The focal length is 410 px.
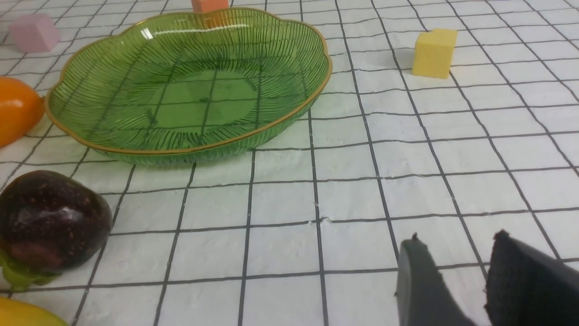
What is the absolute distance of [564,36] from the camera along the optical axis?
0.45m

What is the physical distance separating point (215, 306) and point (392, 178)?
0.15m

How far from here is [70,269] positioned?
0.816ft

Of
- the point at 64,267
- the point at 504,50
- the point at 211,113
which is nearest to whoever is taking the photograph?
the point at 64,267

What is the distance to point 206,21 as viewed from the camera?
1.483 feet

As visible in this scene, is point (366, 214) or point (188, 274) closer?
point (188, 274)

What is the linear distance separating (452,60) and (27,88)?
15.90 inches

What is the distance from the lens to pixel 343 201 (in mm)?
289

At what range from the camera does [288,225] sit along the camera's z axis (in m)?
0.28

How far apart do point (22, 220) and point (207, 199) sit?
112 mm

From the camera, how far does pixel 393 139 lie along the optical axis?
1.105 feet

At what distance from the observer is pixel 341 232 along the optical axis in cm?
26.9

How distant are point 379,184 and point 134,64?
0.29 metres

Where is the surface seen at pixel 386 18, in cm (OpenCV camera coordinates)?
(11.0, -19.0, 51.5)

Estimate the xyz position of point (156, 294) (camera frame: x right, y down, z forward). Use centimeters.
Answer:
(-8.4, 7.4, 24.4)

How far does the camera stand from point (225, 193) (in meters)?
0.30

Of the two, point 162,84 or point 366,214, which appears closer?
point 366,214

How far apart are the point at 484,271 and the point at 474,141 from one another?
0.12 meters

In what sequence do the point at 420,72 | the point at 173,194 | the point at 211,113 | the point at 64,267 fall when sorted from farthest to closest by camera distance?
the point at 420,72
the point at 211,113
the point at 173,194
the point at 64,267

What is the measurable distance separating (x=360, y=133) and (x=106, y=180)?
20.6cm

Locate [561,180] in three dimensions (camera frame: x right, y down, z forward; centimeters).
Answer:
(18.6, 0.7, 29.1)

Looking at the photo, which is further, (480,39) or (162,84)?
(480,39)

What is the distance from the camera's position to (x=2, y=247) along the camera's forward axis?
0.758 feet
